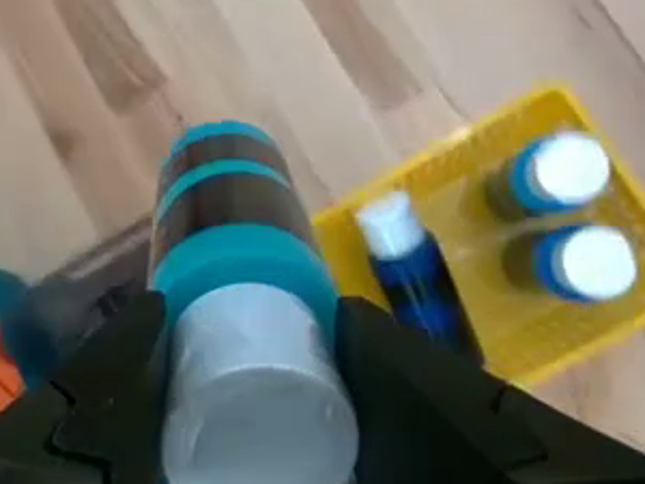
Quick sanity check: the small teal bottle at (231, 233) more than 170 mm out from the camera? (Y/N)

N

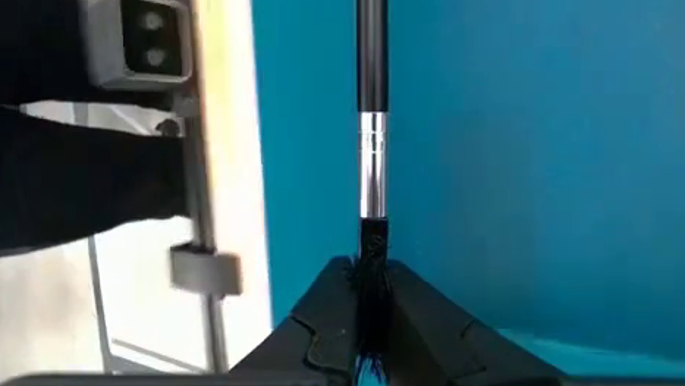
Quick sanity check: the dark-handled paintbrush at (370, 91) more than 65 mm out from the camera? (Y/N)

Y

